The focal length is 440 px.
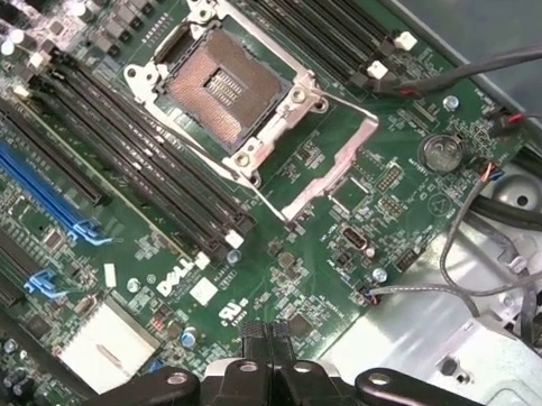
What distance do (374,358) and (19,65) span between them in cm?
27.6

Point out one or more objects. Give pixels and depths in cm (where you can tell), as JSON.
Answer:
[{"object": "open processor socket", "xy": [220, 83], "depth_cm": 25.0}, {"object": "motherboard", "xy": [332, 195]}]

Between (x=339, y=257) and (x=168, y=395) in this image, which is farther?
(x=339, y=257)

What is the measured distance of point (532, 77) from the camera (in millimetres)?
208

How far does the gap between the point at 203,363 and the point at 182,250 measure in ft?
0.258

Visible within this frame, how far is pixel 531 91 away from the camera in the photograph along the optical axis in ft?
0.714

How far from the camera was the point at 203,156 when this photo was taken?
0.243 metres

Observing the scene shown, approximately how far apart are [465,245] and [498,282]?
0.028 metres

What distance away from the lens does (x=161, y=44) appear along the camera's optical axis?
0.243 metres

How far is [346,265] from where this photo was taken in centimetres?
24.5

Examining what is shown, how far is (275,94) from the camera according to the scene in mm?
247

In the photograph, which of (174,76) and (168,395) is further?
(174,76)

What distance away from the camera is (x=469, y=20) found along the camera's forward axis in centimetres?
20.8

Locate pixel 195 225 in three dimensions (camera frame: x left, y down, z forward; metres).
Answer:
(0.043, 0.013, 0.249)

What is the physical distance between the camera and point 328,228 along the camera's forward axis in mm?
252

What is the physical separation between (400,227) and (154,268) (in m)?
0.143

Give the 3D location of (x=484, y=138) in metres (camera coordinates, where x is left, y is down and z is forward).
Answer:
(-0.116, -0.035, 0.248)
